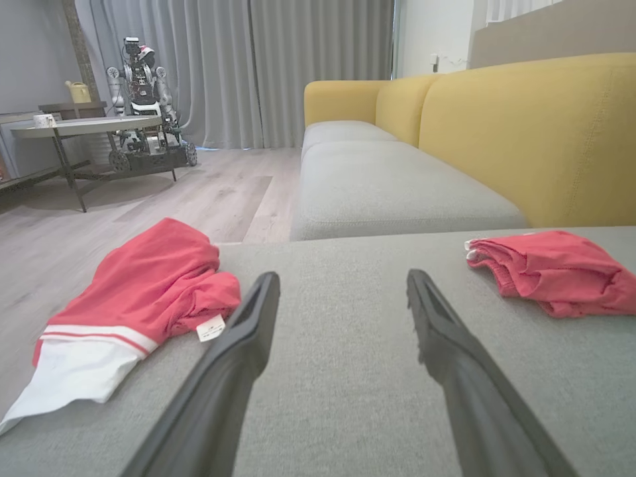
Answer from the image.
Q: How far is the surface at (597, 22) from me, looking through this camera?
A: About 35.8 inches
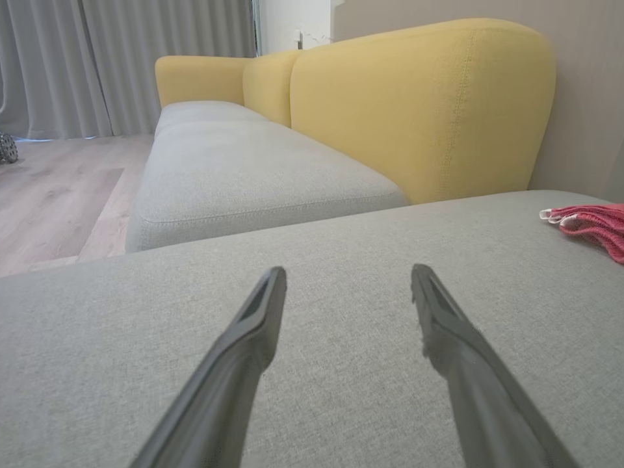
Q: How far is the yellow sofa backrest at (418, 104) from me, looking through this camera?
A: About 27.3 inches
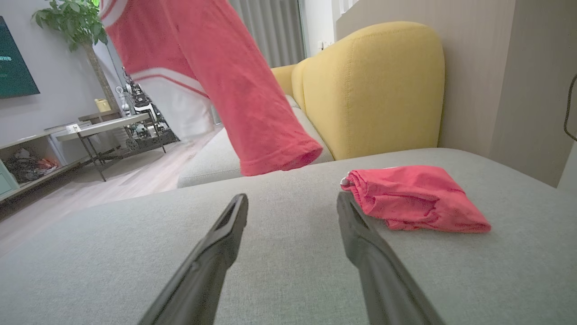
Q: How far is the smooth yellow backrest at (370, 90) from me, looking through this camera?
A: About 24.4 inches
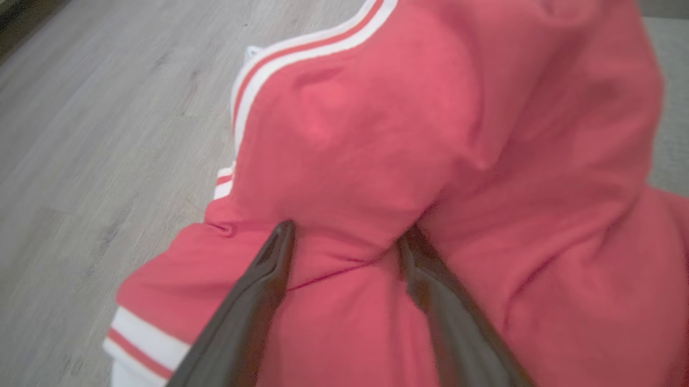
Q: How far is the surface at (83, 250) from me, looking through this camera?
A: About 22.4 inches
